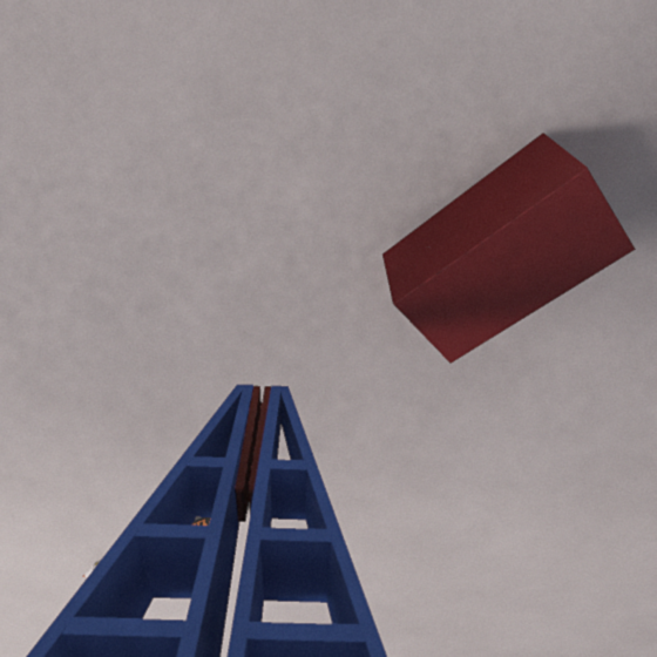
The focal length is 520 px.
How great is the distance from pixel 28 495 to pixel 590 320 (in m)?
0.237

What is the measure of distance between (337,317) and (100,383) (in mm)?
90

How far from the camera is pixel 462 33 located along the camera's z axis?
0.418 feet

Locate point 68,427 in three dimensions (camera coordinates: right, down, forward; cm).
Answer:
(-10.1, 3.9, 20.3)

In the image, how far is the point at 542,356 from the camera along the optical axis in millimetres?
187

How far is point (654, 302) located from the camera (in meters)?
0.174

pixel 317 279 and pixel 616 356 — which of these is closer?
pixel 317 279

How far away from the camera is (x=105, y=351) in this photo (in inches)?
7.17

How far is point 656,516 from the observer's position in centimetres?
24.4

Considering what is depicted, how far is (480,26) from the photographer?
0.415ft

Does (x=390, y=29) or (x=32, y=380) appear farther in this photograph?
(x=32, y=380)

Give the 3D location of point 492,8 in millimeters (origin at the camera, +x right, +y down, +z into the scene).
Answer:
(39, -76, 124)

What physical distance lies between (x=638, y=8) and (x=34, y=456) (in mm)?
249

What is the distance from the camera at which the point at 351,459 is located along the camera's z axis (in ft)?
0.712

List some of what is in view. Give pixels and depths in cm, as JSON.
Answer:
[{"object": "block", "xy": [505, 249], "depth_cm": 12.9}]

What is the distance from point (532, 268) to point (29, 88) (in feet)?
0.444

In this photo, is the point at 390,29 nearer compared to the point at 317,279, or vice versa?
the point at 390,29

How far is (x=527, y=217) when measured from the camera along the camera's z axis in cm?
12.4
